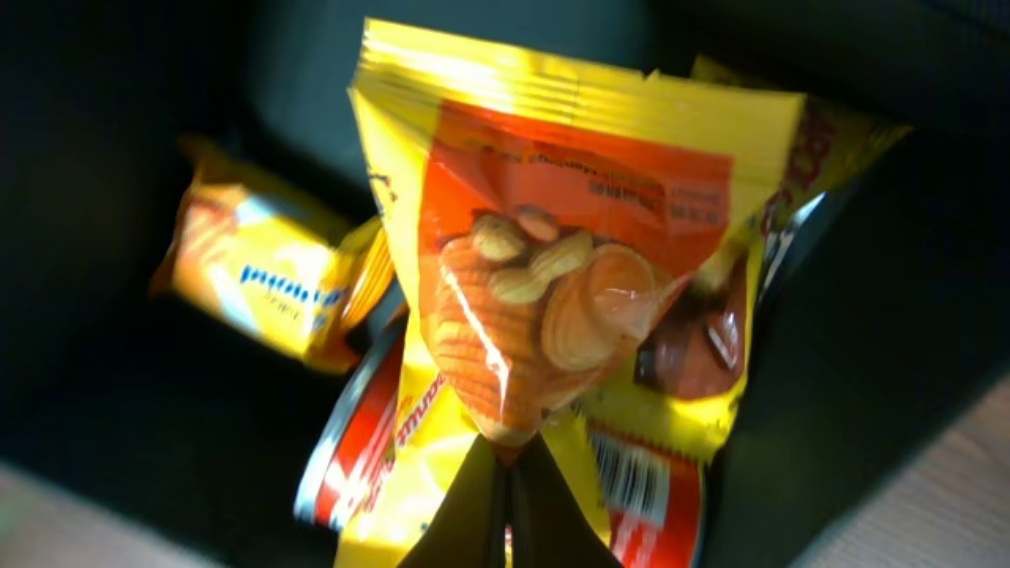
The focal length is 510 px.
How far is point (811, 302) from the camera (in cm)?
14.4
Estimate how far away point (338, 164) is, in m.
0.173
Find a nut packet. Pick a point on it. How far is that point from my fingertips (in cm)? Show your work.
Where the fingertips would meet: at (499, 469), depth ≈ 9.5 cm
Nut packet: at (258, 265), depth ≈ 16.0 cm
Forward = object depth - fingertip depth = 16.0 - 9.5 = 6.5 cm
Right of the fingertips ≈ -7.6 cm
Down from the fingertips ≈ -4.0 cm
Straight-line distance = √(forward² + right² + down²) = √(6.5² + (-7.6)² + (-4.0)²) = 10.8 cm
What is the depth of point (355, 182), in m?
0.174
